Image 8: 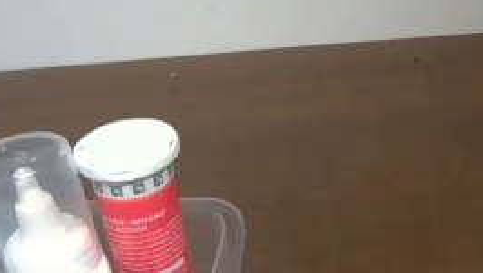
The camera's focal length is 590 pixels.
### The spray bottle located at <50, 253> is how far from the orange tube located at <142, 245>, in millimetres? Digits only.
29

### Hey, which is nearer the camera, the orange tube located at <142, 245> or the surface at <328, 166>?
orange tube located at <142, 245>

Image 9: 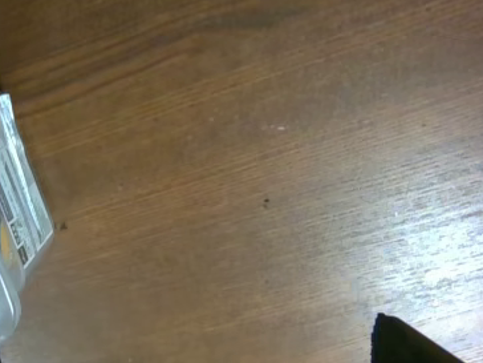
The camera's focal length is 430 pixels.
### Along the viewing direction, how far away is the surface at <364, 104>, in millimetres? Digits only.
273

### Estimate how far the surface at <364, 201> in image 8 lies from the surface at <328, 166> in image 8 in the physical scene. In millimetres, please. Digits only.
49

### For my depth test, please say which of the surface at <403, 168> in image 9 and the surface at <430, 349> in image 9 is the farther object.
surface at <403, 168> in image 9

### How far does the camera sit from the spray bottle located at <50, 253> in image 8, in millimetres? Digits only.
203

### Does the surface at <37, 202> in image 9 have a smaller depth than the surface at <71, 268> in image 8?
no

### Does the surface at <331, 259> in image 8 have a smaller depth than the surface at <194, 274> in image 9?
no

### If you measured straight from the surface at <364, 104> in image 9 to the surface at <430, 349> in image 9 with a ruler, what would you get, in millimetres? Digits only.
206

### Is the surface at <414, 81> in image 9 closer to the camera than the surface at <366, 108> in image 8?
yes

